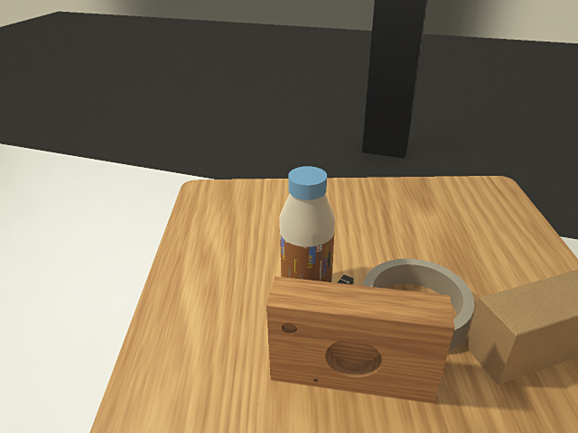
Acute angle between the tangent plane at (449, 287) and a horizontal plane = 90 deg
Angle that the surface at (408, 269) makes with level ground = 88 deg
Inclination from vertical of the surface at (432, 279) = 0 deg
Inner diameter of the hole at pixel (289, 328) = 0.01 m
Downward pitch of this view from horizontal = 34 deg
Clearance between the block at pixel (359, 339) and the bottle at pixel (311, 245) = 0.04 m
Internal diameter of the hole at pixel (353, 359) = 0.04 m
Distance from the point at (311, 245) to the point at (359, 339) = 0.09 m
